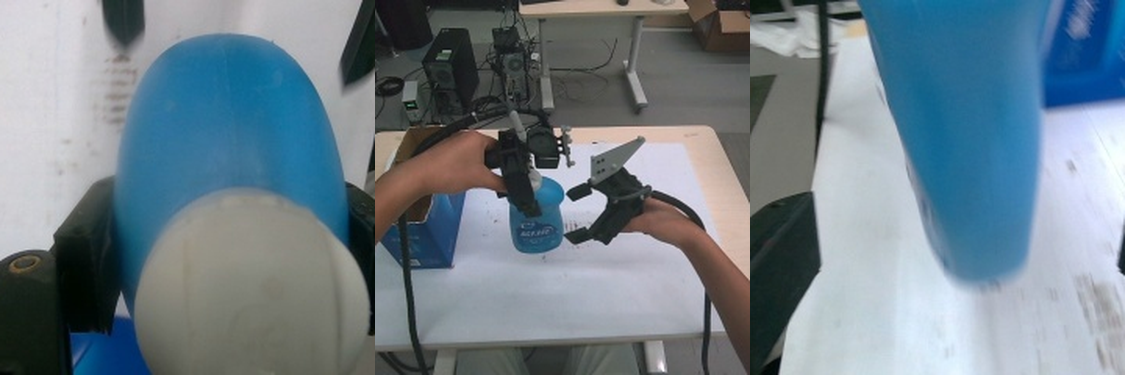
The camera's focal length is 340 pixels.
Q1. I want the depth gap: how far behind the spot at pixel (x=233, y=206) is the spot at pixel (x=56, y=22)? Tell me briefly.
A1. 25.0 cm.

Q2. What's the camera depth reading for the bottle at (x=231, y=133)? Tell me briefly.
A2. Close to 7.5 cm.

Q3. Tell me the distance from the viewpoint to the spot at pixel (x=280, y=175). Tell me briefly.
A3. Maybe 7.1 cm.

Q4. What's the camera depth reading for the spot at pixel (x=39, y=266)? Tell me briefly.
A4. About 7.1 cm.

